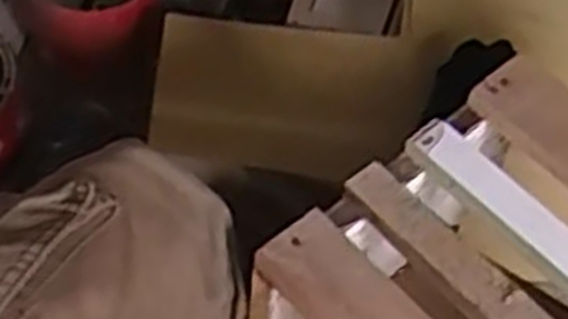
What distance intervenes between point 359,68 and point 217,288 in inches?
18.88

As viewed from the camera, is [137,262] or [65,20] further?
[65,20]

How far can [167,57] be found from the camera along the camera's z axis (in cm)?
103.1

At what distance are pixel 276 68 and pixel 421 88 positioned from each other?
14.7 centimetres

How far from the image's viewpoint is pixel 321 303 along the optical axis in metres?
0.596

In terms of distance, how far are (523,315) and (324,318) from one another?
0.384 ft

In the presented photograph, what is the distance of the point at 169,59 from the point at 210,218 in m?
0.427

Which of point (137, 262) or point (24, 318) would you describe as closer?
point (24, 318)

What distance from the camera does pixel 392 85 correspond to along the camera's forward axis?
1.044m

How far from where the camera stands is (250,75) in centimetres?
103.6

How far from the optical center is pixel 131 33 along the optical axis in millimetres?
1093

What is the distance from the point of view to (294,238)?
0.625 meters

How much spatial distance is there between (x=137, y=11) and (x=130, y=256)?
0.573 meters

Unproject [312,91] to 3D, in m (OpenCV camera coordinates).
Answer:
(0.029, -0.069, 1.037)

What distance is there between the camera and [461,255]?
62.0 centimetres

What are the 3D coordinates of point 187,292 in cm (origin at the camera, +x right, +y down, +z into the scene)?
(-5.5, 7.6, 58.9)

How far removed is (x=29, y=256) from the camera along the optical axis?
521 millimetres

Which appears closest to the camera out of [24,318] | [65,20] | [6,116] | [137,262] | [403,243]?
[24,318]

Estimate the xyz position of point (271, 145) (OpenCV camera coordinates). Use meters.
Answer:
(-0.012, -0.014, 1.039)

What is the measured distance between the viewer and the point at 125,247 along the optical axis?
555 mm

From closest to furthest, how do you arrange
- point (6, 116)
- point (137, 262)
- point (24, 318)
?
point (24, 318) < point (137, 262) < point (6, 116)

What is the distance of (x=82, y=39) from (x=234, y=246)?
1.549ft

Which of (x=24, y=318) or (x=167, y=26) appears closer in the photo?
(x=24, y=318)
